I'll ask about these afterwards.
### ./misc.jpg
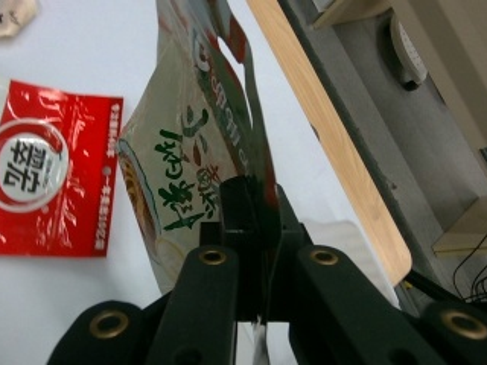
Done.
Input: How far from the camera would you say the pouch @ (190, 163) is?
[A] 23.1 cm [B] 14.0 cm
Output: B
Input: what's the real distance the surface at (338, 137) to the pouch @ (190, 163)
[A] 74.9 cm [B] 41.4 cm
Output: B
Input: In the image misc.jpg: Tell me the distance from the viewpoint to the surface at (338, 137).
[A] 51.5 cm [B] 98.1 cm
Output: A
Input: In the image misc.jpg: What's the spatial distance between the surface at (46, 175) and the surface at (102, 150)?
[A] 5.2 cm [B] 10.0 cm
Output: A
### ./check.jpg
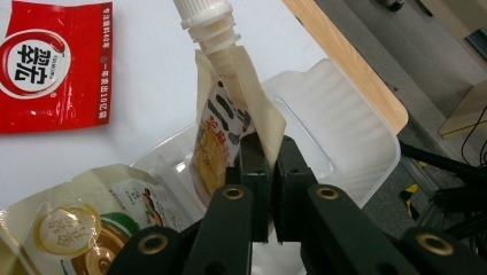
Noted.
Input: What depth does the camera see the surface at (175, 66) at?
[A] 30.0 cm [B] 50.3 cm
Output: A
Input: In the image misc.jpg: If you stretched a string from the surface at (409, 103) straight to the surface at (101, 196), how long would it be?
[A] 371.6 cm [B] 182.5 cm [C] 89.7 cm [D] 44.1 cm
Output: B
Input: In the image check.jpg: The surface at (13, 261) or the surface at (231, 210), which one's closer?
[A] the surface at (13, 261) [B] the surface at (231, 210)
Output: B
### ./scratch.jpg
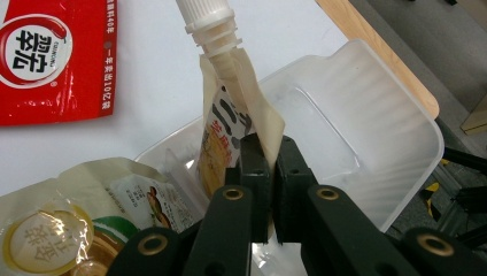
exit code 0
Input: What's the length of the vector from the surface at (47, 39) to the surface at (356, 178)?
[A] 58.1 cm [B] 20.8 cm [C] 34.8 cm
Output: C
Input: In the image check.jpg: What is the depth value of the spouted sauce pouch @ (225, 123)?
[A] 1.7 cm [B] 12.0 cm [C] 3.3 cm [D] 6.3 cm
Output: B
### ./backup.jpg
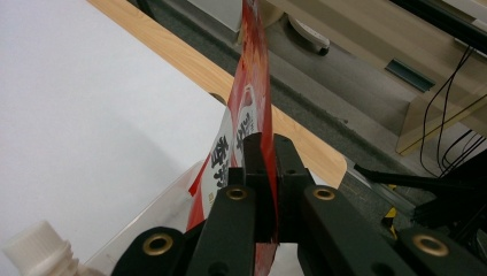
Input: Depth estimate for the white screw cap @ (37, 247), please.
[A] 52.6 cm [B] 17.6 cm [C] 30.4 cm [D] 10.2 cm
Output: D
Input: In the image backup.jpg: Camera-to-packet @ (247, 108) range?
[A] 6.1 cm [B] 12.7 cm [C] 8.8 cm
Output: B
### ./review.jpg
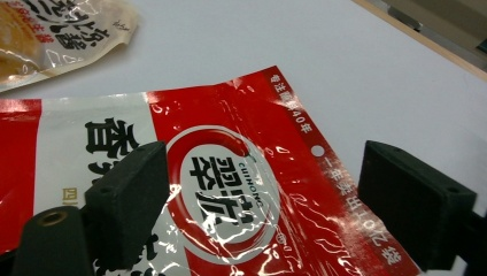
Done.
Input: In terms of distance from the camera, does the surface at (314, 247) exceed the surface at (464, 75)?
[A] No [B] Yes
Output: A
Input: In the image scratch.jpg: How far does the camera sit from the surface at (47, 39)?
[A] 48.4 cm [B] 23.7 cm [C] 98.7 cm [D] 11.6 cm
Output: B
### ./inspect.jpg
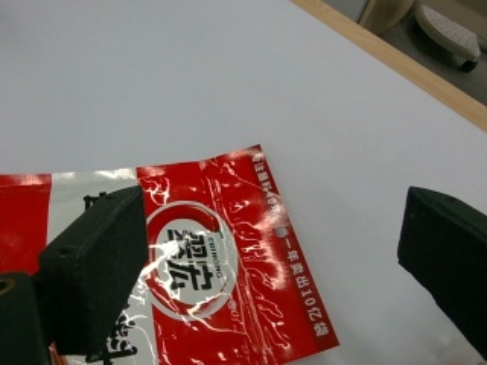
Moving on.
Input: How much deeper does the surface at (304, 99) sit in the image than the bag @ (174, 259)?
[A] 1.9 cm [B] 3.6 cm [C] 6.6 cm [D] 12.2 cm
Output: D
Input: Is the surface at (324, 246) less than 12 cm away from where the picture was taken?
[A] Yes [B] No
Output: B
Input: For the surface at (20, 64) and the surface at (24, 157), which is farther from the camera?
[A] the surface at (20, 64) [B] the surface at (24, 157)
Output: A
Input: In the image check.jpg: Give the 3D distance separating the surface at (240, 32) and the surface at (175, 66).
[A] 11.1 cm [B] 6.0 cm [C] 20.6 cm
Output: A
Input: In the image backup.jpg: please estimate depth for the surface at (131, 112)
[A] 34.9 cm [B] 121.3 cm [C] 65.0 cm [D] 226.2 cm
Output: A
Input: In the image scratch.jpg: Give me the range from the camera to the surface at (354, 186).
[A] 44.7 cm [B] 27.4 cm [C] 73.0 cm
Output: B
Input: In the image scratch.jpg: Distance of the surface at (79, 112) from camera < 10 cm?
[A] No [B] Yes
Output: A
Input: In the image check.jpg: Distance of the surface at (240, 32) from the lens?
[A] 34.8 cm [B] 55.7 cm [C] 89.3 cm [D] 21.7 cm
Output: A
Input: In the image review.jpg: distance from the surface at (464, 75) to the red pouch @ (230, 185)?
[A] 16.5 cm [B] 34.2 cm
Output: B
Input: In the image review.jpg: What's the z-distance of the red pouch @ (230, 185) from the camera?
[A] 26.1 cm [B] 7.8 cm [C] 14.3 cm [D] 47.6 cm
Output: C
